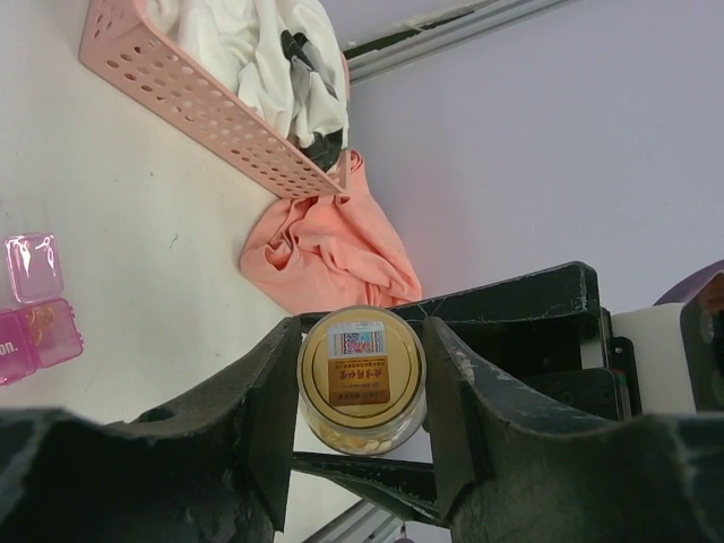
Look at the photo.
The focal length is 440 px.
Need depth of point (221, 298) from the camera.
A. 426mm
B. 302mm
C. 602mm
Answer:
A. 426mm
I'm trying to tell which is farther from the camera, point (115, 166) or point (240, 247).
A. point (240, 247)
B. point (115, 166)
Answer:
A. point (240, 247)
Need depth of point (629, 389) from the camera.
A. 156mm
B. 310mm
Answer:
A. 156mm
